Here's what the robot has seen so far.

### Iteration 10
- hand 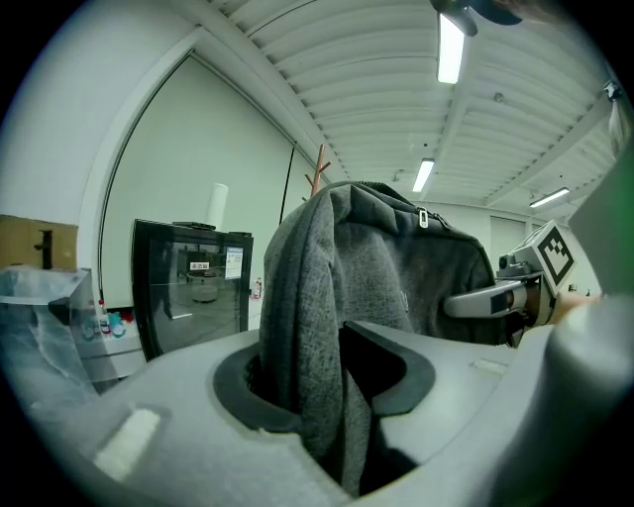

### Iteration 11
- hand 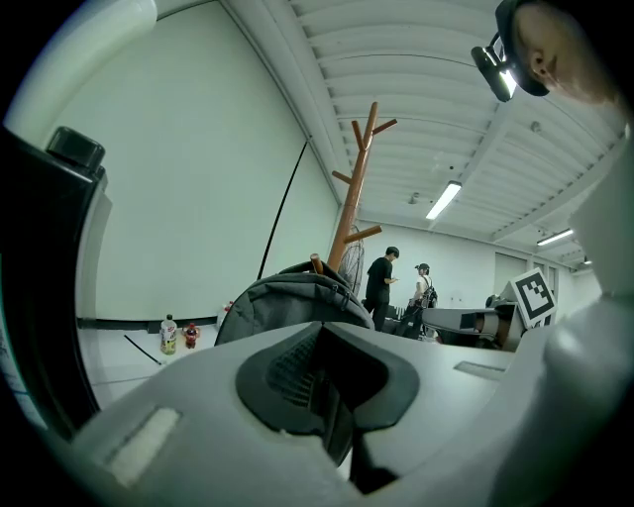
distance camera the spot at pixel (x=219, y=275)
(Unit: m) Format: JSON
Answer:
{"value_m": 0.96}
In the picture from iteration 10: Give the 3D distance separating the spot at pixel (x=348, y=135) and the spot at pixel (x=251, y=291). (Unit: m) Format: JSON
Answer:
{"value_m": 2.66}
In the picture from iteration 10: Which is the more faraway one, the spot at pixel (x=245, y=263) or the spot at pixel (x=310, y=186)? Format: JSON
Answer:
{"value": "spot at pixel (x=310, y=186)"}
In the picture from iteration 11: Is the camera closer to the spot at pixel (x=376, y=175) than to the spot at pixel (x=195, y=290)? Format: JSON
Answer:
{"value": false}
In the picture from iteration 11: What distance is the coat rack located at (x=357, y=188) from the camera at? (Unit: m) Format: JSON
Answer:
{"value_m": 0.37}
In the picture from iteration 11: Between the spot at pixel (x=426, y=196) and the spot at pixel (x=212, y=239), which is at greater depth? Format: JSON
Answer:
{"value": "spot at pixel (x=426, y=196)"}
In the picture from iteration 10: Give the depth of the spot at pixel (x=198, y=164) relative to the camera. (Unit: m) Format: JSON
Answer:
{"value_m": 0.91}
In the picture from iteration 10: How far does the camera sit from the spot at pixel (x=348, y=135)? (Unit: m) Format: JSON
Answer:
{"value_m": 2.00}
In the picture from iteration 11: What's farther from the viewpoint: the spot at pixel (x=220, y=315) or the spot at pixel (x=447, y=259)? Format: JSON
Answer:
{"value": "spot at pixel (x=447, y=259)"}
